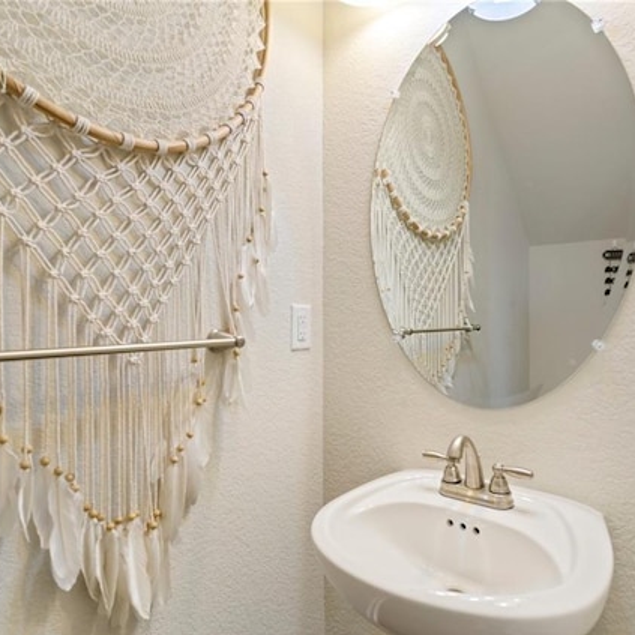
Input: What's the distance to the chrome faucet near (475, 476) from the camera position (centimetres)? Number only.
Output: 88.9
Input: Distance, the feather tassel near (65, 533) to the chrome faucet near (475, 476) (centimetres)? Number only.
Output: 57.9
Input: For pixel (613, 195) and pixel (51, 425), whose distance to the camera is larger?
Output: pixel (613, 195)
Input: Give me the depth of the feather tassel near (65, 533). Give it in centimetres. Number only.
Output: 68.5
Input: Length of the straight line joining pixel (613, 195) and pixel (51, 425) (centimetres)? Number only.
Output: 84.3
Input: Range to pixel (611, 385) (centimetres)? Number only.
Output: 84.6
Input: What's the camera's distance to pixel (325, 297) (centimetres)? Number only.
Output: 113.0
